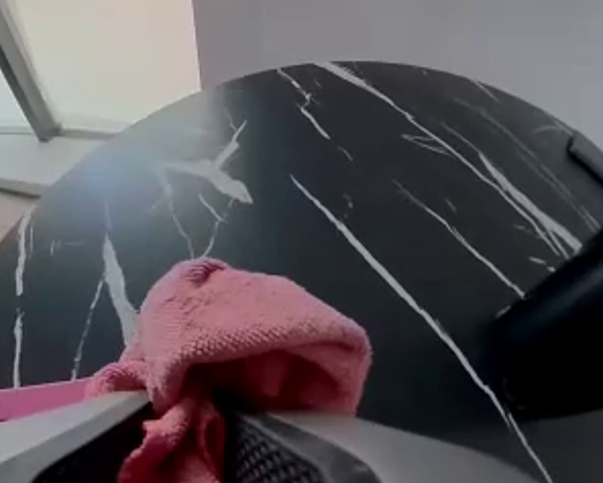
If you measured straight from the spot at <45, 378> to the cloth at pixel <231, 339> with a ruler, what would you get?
About 0.127 meters apart.
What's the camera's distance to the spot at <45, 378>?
The spot at <45, 378> sits about 0.120 meters away.
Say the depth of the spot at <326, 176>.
0.244 meters.
